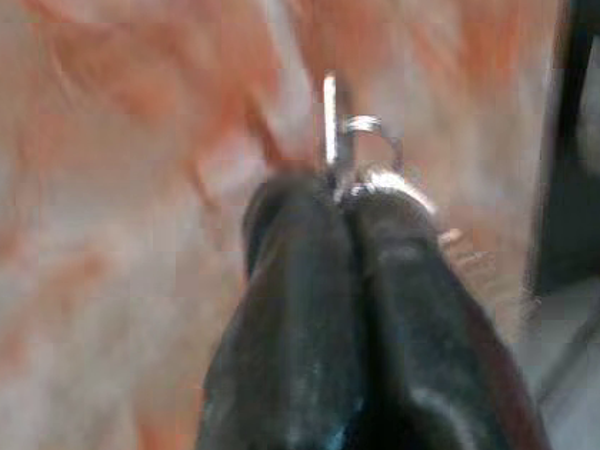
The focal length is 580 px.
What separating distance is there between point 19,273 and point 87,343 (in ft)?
0.15

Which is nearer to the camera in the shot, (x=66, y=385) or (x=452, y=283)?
(x=452, y=283)

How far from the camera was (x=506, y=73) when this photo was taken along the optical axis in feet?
0.94

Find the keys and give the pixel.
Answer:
[349, 135]

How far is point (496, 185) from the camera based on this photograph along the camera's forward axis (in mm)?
326

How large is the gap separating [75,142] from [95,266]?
5.5cm

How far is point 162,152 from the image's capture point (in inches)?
8.98

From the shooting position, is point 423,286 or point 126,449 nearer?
point 423,286

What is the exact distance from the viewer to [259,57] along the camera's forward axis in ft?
0.74

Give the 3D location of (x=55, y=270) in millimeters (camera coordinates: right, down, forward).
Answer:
(-97, 18, 233)

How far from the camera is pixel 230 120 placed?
0.23 meters

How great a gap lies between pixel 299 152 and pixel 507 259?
179mm

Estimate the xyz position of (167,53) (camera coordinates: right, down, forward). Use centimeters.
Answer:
(-4.9, -6.4, 21.0)

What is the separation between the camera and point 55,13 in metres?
0.19

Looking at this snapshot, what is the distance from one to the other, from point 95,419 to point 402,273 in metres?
0.25

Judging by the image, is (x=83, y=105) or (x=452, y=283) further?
(x=83, y=105)

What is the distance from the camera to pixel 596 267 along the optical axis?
2.576 ft

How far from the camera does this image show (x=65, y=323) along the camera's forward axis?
247mm
